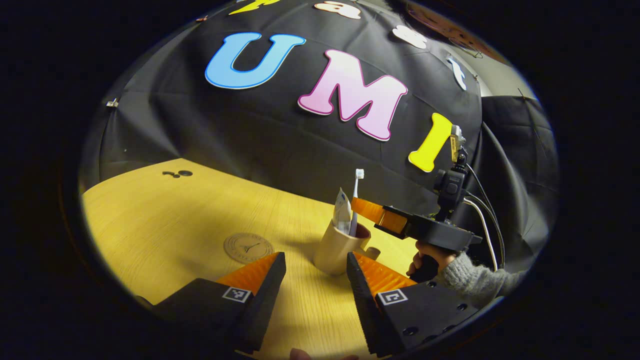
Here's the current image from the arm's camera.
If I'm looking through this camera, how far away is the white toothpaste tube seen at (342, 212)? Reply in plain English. The white toothpaste tube seen at (342, 212) sits 24.5 centimeters from the camera.
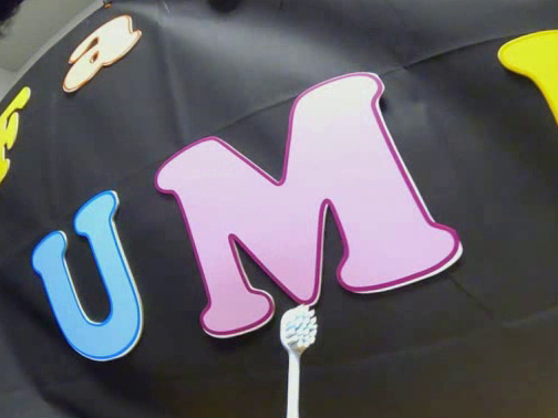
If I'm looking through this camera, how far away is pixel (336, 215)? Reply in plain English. Pixel (336, 215) sits 41.4 centimeters from the camera.
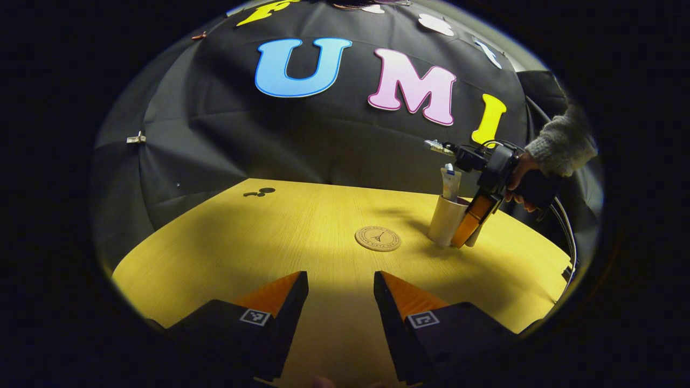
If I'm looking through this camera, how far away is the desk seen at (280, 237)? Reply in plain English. The desk seen at (280, 237) sits 28.9 centimeters from the camera.
